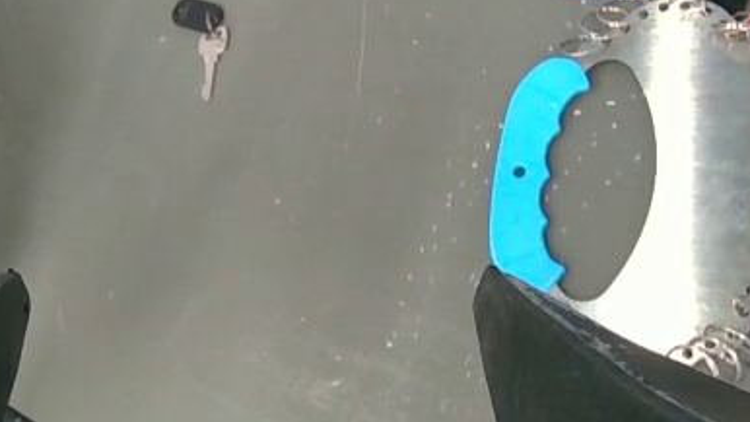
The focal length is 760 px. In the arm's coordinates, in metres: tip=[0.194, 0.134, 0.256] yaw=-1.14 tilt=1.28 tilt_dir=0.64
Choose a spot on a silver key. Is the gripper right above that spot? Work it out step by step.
Silver key: at (212, 47)
Spot straight below the gripper: (566, 381)
Gap right in the image ≈ -0.204 m
Gap up in the image ≈ 0.231 m
Image right, in the arm's axes = (cos(yaw), sin(yaw)) = (cos(-1.14), sin(-1.14)) = (0.418, -0.909)
Image up, in the arm's axes = (-sin(yaw), cos(yaw)) = (0.909, 0.418)
Move = gap right × image right + gap up × image up = -0.204 × (0.418, -0.909) + 0.231 × (0.909, 0.418) = (0.125, 0.282) m
Goal = tip + move = (0.194, 0.134) + (0.125, 0.282) = (0.319, 0.416) m
Distance to move = √(0.125² + 0.282²) = 0.308 m
Lined up (within 0.02 m)? 0.308 ≥ 0.02, so no
